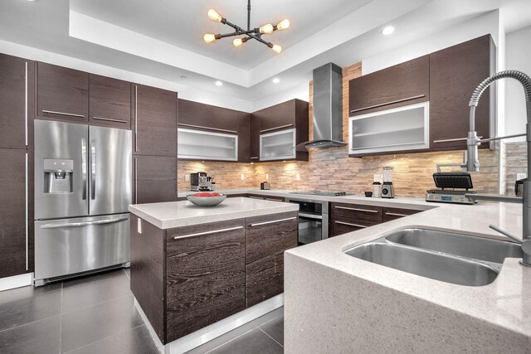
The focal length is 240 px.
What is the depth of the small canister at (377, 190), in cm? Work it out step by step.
Opposite edges: (376, 181), (376, 197)
Physical size ≈ 19.9 cm
Size in pixels = 197 - 181 = 16 px
Depth = focal length · physical size / size in pixels = 240 · 19.9 / 16 = 298.5 cm
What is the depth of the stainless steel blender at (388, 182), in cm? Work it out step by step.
Opposite edges: (388, 166), (387, 198)
Physical size ≈ 37.7 cm
Size in pixels = √((388 - 387)² + (198 - 166)²) = 32 px
Depth = focal length · physical size / size in pixels = 240 · 37.7 / 32 = 282.8 cm
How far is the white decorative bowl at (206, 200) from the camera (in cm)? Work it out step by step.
Opposite edges: (187, 198), (225, 198)
Physical size ≈ 30.5 cm
Size in pixels = 225 - 187 = 38 px
Depth = focal length · physical size / size in pixels = 240 · 30.5 / 38 = 192.6 cm
